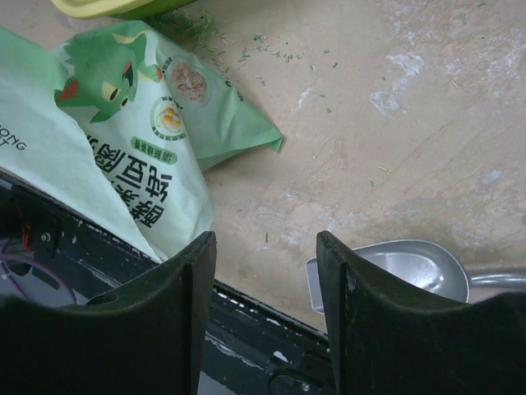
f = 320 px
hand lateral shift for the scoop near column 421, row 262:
14.6 centimeters to the right
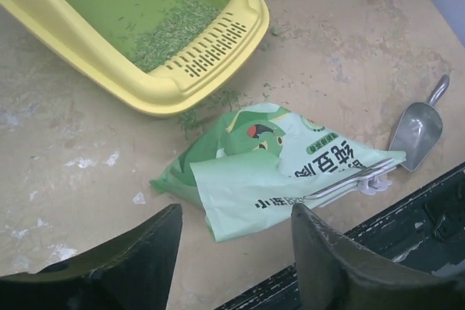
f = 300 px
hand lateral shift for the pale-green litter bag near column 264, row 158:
2.1 centimeters to the right
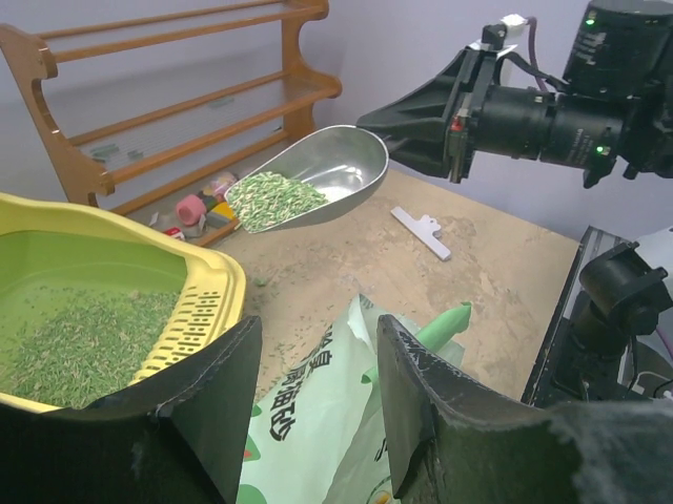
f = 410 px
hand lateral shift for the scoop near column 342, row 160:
1.0 centimeters to the right
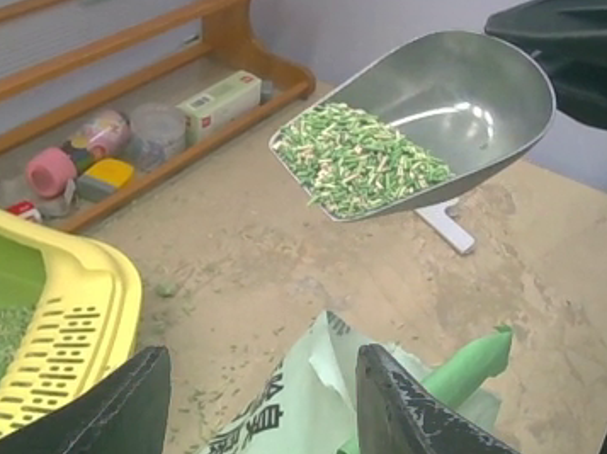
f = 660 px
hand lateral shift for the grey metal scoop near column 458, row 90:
9.0 centimeters to the right
